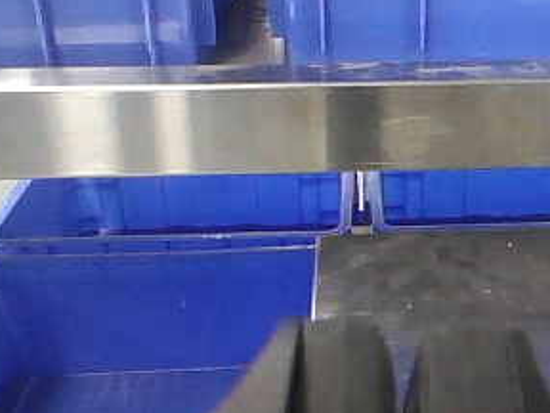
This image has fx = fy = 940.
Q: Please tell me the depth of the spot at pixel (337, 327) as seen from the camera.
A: The range from the camera to the spot at pixel (337, 327) is 112 mm.
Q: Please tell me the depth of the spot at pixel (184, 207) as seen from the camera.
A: The range from the camera to the spot at pixel (184, 207) is 1369 mm.
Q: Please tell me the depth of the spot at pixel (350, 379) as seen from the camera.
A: The range from the camera to the spot at pixel (350, 379) is 103 mm.
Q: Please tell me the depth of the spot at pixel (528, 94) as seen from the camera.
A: The range from the camera to the spot at pixel (528, 94) is 556 mm.
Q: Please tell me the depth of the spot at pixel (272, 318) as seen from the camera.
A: The range from the camera to the spot at pixel (272, 318) is 1126 mm.
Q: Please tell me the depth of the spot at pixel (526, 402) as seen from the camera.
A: The range from the camera to the spot at pixel (526, 402) is 94 mm.
